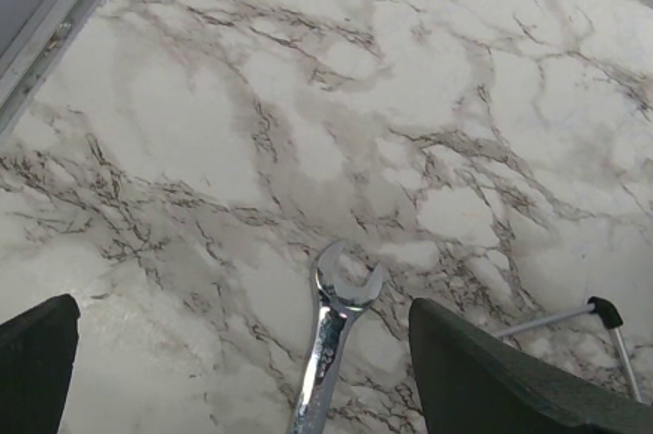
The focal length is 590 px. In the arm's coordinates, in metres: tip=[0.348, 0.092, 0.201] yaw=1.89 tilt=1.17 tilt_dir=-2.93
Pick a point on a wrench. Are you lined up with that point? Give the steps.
Wrench: at (342, 301)
Going straight down, the gripper lands at: (175, 364)
Offset right in the image: about 0.095 m
Offset up in the image: about 0.037 m
Image right, in the arm's axes = (cos(yaw), sin(yaw)) = (cos(1.89), sin(1.89)) = (-0.314, 0.949)
Image up, in the arm's axes = (-sin(yaw), cos(yaw)) = (-0.949, -0.314)
Move = offset right * image right + offset up * image up = 0.095 * (-0.314, 0.949) + 0.037 * (-0.949, -0.314) = (-0.065, 0.079) m
Target = tip + move = (0.348, 0.092) + (-0.065, 0.079) = (0.283, 0.171) m
Length of the move = sqrt((-0.065)^2 + 0.079^2) = 0.102 m
Lined up (within 0.02 m)? 0.102 >= 0.02, so no
